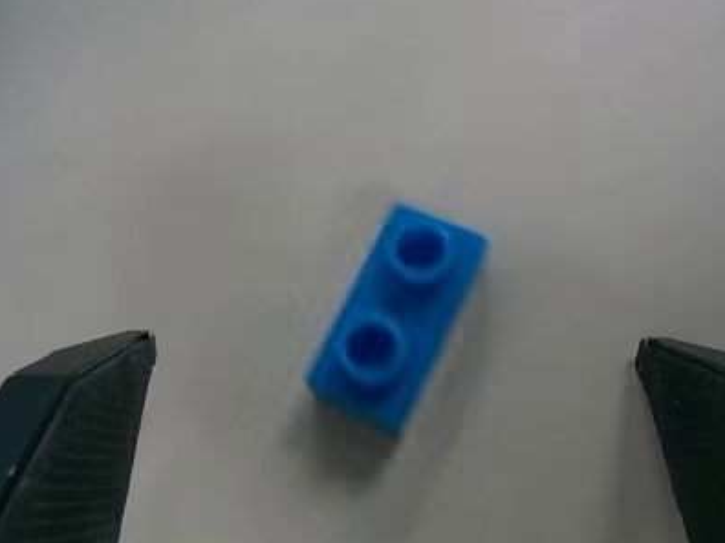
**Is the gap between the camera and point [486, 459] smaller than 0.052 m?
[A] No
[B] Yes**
A

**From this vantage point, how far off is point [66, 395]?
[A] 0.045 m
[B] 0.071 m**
B

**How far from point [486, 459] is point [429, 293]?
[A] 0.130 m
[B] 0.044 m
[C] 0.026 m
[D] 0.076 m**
C

